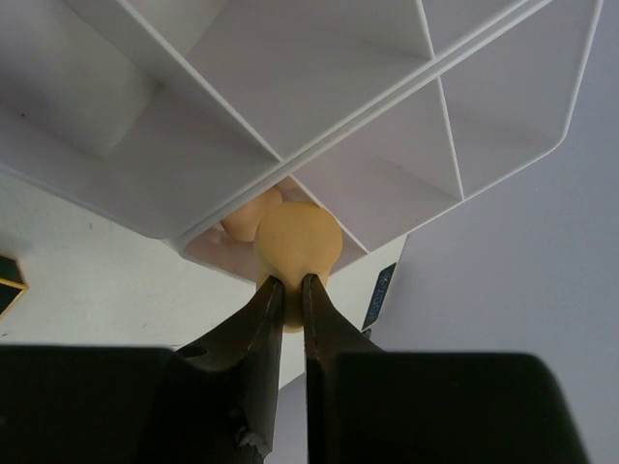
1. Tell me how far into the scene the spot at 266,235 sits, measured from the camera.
13.5 centimeters
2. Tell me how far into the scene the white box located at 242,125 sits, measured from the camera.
10.8 centimeters
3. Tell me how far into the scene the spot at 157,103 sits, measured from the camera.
16.6 centimeters
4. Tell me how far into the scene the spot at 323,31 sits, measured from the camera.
13.1 centimeters
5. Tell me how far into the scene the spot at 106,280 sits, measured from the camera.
20.9 centimeters
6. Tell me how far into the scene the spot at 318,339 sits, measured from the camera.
8.2 centimeters
